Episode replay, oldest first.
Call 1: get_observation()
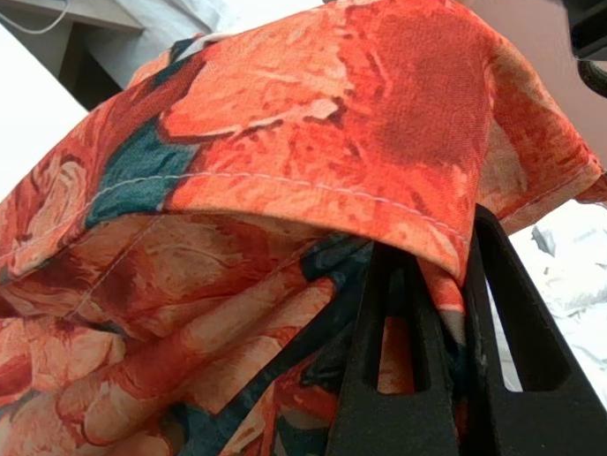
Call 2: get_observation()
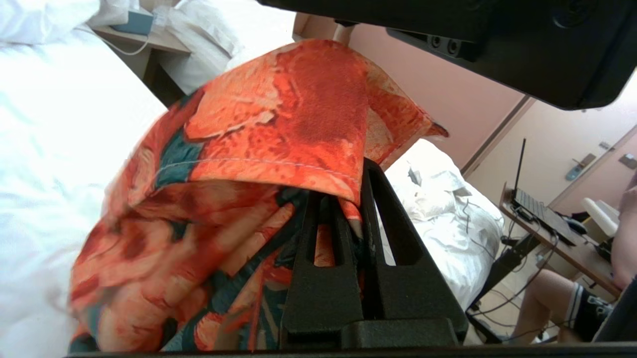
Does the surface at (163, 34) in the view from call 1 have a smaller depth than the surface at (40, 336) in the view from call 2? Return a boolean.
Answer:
false
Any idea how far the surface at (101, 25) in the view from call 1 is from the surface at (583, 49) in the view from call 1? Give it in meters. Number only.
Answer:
1.6
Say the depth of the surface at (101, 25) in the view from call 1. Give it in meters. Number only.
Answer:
1.6
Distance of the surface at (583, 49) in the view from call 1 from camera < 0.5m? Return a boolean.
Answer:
true
